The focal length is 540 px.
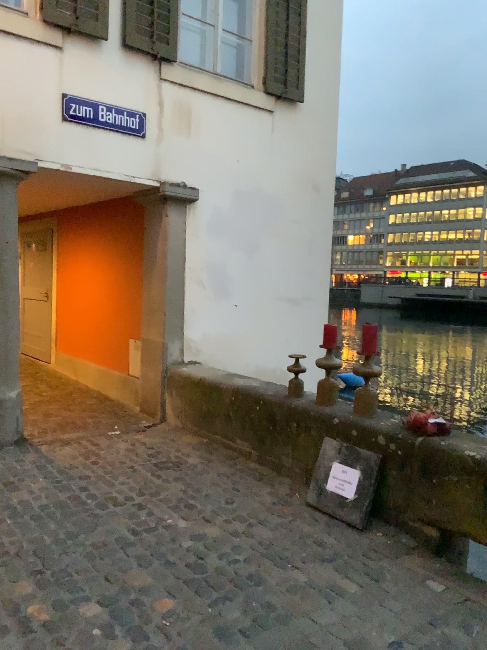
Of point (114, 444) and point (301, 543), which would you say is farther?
point (114, 444)

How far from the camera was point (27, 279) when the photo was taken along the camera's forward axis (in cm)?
441

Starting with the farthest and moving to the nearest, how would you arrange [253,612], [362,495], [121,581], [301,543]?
[362,495] → [301,543] → [121,581] → [253,612]

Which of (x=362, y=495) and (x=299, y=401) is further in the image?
(x=299, y=401)

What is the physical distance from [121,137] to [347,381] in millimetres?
2852

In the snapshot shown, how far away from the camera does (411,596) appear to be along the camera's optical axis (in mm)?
2541

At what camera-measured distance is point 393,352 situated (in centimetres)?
350

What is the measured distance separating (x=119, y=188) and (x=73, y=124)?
0.62 metres

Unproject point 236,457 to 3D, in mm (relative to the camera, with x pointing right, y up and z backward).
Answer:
(-53, -1114, -4320)

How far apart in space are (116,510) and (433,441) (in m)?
1.90

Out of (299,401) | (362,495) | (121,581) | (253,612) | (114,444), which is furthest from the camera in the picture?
(114,444)

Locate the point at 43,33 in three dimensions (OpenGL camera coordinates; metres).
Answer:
(-1.56, 2.22, -4.22)

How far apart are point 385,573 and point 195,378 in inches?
97.4

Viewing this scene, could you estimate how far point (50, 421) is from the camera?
15.5 feet

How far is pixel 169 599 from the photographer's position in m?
2.37

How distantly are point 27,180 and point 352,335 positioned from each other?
274 cm

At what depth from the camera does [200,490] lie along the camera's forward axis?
363 centimetres

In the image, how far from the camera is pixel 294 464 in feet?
12.8

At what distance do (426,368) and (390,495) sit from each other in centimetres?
81

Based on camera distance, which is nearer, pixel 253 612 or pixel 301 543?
pixel 253 612

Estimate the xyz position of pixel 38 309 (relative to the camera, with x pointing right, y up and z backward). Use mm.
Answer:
(-1713, 68, -4520)

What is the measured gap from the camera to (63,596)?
2.34 meters

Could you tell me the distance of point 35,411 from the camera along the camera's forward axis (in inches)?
185
